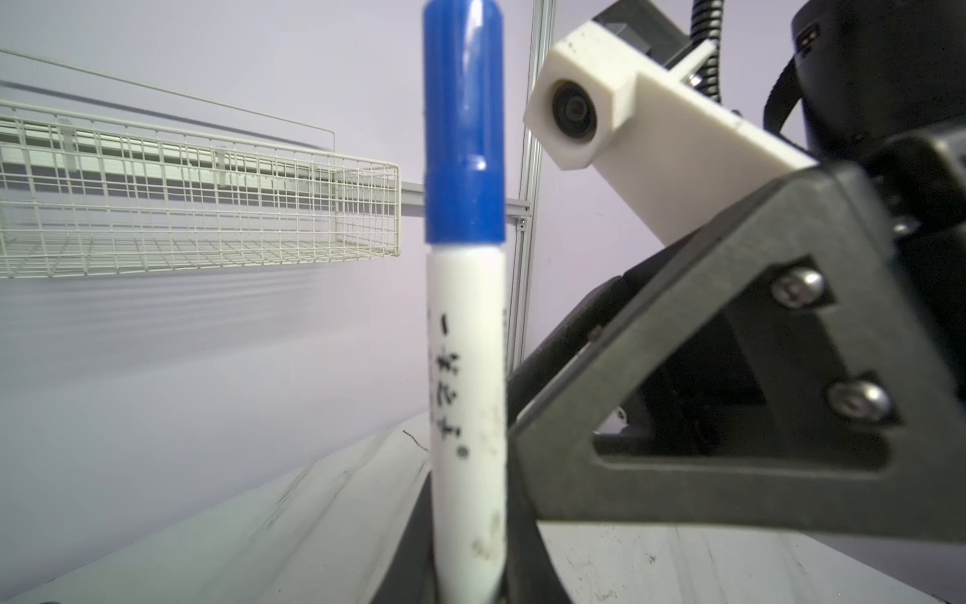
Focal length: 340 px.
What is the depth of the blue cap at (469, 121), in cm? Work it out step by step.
Physical span ≈ 1.2 cm
Opposite edges: (425, 122), (503, 121)
Span in the image = sqrt((503 - 425)^2 + (122 - 121)^2) = 78 px
Depth = focal length * physical span / span in the image = 340 * 1.2 / 78 = 5.2 cm
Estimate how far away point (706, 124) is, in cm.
8.5
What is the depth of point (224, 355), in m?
0.399
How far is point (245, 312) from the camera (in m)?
0.407
